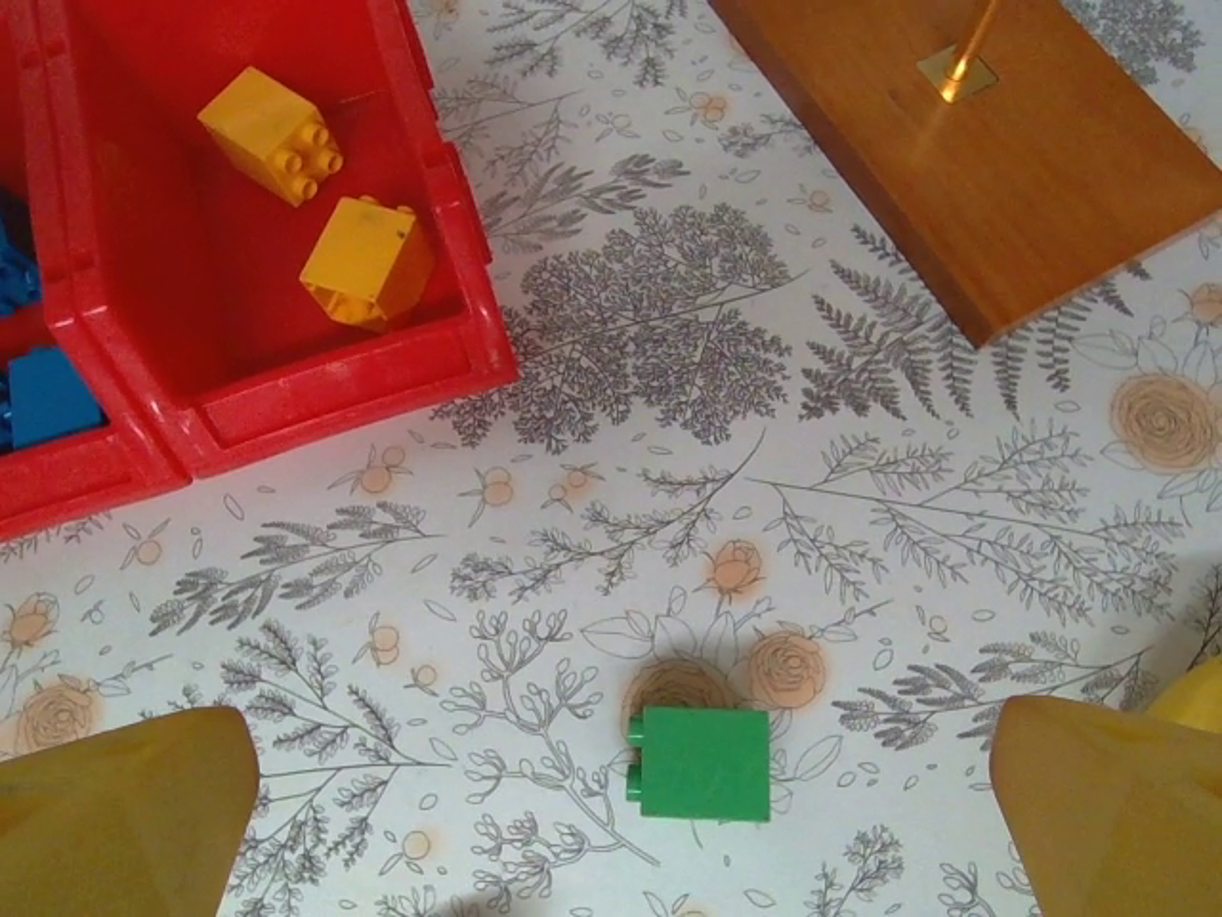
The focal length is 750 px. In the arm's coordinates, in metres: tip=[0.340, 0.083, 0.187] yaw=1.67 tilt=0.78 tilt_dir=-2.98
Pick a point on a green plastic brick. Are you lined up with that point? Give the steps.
Green plastic brick: pixel (703, 763)
Going straight down, the gripper lands at: (650, 730)
Error right in the picture ≈ 0.016 m
Error up in the picture ≈ -0.010 m
Picture right, in the arm's axes = (cos(yaw), sin(yaw)) = (cos(1.67), sin(1.67)) = (-0.099, 0.995)
Picture up, in the arm's axes = (-sin(yaw), cos(yaw)) = (-0.995, -0.099)
Move = error right × picture right + error up × picture up = 0.016 × (-0.099, 0.995) + (-0.010) × (-0.995, -0.099) = (0.008, 0.017) m
Target = tip + move = (0.340, 0.083) + (0.008, 0.017) = (0.348, 0.100) m
Distance to move = √(0.008² + 0.017²) = 0.019 m
Lined up (within 0.02 m)? 0.019 < 0.02, so yes
